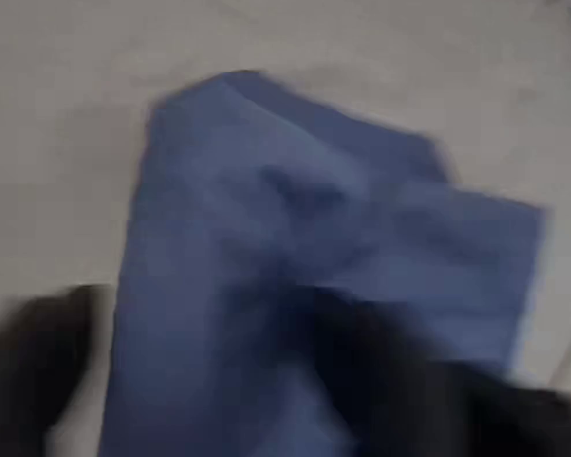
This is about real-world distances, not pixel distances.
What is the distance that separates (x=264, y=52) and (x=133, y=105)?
0.084m

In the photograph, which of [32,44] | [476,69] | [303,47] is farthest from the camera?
[476,69]

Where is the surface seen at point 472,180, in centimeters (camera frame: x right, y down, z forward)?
(14.8, -2.8, 23.6)

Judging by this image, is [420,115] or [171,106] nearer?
[171,106]

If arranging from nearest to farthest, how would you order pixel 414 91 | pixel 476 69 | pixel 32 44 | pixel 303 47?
pixel 32 44, pixel 303 47, pixel 414 91, pixel 476 69

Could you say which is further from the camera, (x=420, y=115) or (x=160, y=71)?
(x=420, y=115)

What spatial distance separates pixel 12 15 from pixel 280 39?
0.557ft

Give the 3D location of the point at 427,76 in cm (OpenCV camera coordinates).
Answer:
(11.9, -11.1, 23.2)

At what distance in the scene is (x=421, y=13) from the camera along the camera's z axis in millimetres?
248

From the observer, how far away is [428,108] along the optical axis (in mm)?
226

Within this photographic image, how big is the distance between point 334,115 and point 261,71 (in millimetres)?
50

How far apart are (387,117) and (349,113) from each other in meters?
0.032

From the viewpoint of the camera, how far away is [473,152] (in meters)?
0.242

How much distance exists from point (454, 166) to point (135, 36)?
23.5 cm

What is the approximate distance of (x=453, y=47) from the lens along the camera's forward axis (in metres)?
0.259

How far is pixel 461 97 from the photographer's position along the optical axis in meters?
0.249

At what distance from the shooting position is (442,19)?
0.261 m

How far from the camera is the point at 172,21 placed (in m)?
0.153

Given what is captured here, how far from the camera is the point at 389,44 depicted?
8.65 inches

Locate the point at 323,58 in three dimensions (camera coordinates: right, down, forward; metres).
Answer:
(0.028, -0.105, 0.191)

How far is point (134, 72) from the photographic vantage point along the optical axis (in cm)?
14.6

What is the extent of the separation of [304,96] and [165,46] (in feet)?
0.279

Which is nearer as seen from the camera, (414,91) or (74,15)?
(74,15)
